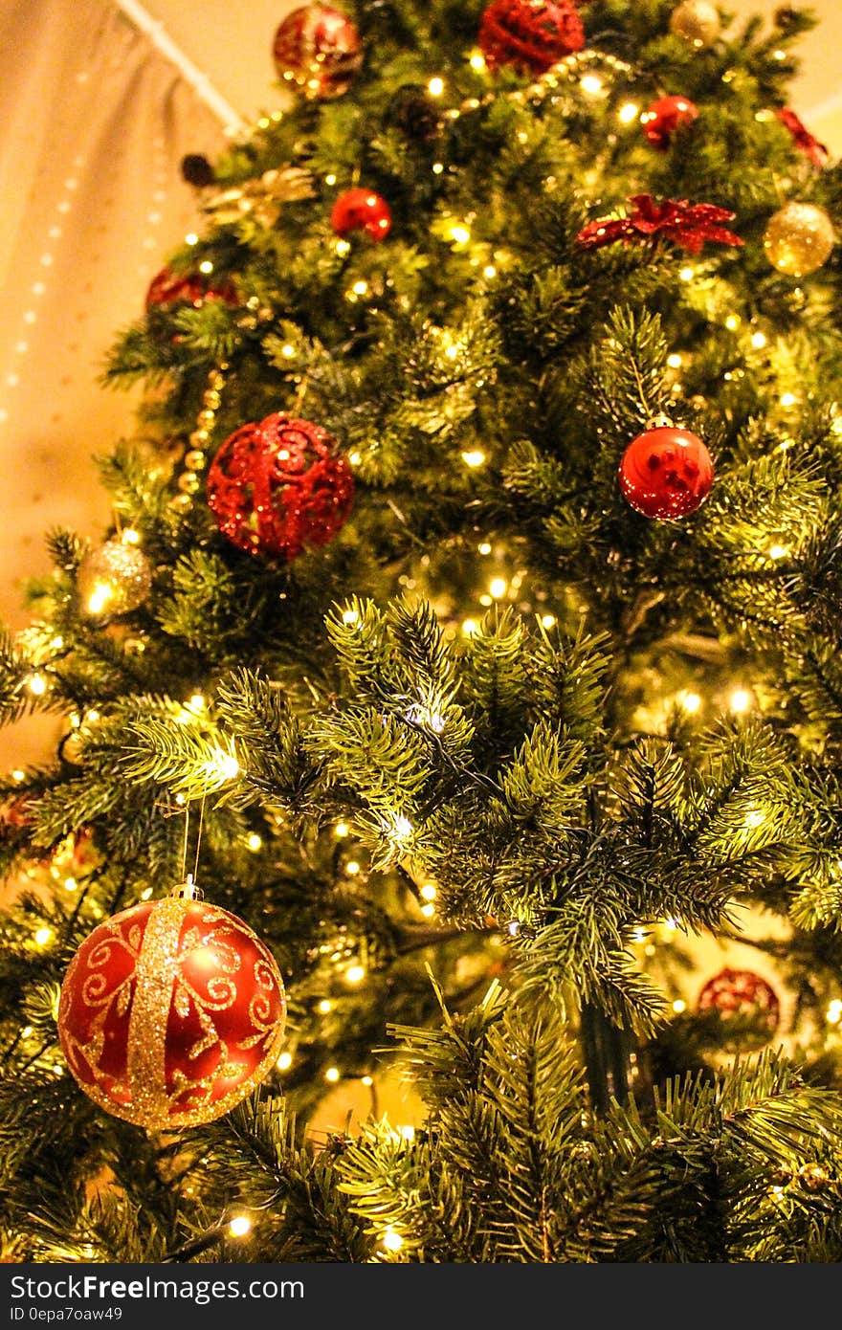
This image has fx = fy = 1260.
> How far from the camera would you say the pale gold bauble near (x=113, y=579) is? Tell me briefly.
The pale gold bauble near (x=113, y=579) sits about 35.7 inches away.
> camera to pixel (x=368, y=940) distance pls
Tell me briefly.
It's 37.3 inches away.
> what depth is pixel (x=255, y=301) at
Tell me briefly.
42.2 inches from the camera.
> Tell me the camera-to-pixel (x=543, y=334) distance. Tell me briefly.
About 34.2 inches from the camera.
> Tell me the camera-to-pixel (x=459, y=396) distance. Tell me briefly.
Estimated at 34.6 inches.
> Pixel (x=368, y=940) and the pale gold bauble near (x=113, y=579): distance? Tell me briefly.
About 12.9 inches.
